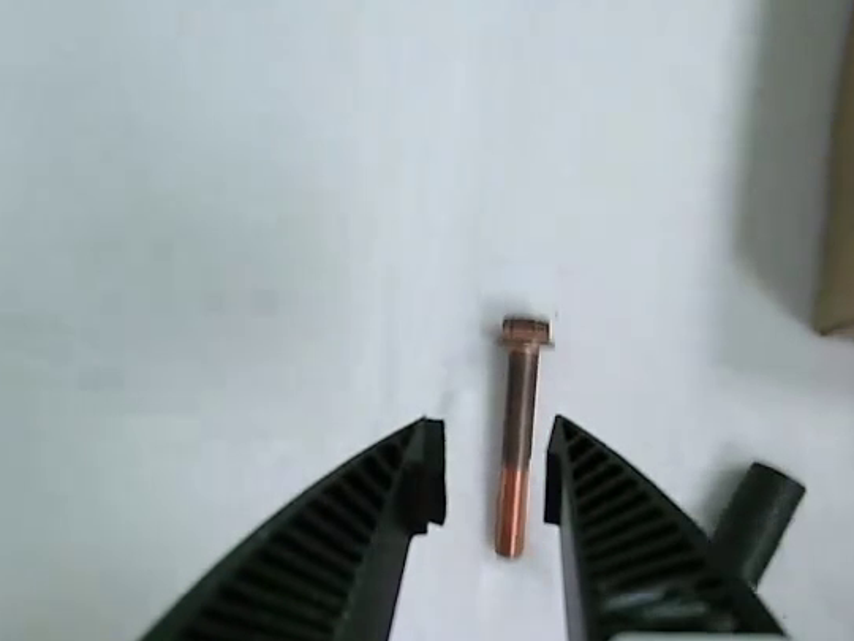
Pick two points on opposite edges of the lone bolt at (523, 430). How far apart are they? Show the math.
Real size ≈ 7.5 cm
Edges: (520, 555), (527, 317)
Apparent size = √((527 − 520)² + (555 − 317)²) = 238 px
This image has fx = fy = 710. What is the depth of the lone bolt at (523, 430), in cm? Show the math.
Depth = focal length × real size / apparent size = 710 × 7.5 / 238 = 22.4 cm
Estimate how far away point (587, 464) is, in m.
0.12
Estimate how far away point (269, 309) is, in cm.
24.4
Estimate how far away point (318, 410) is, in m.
0.24
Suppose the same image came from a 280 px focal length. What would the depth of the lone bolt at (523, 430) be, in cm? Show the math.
Depth = focal length × real size / apparent size = 280 × 7.5 / 238 = 8.8 cm
